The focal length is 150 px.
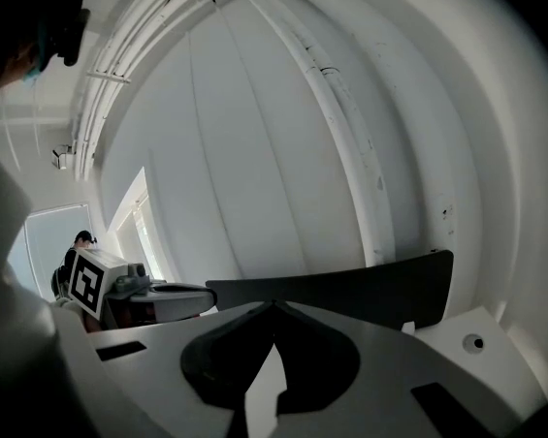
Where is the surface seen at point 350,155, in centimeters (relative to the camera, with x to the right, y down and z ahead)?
(17.9, -15.1, 30.9)

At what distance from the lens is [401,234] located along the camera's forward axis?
35.5 cm

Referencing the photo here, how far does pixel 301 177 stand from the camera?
461 millimetres

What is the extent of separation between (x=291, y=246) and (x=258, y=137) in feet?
1.343

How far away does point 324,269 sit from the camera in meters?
0.473

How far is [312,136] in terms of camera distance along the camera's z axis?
426mm

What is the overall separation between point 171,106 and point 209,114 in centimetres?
39.7

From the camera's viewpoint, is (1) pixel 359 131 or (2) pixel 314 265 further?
(2) pixel 314 265

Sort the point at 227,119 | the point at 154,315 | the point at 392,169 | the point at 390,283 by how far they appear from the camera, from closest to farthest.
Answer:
the point at 154,315 → the point at 390,283 → the point at 392,169 → the point at 227,119

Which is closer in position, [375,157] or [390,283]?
[390,283]

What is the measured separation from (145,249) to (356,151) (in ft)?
6.332

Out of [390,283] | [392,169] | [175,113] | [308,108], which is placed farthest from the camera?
[175,113]

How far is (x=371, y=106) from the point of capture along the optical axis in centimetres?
32.6

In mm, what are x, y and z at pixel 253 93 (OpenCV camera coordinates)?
(-77, -486, 470)

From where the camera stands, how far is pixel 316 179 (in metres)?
0.444

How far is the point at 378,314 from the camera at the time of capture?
0.295 m

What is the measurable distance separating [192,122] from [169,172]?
302 mm

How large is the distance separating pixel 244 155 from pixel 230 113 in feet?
0.672

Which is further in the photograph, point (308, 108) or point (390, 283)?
point (308, 108)

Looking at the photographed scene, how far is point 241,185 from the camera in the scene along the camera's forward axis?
1.787 feet

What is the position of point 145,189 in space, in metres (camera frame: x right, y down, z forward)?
(-1.162, -0.284, 1.065)

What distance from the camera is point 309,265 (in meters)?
0.490

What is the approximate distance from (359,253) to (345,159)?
0.957ft
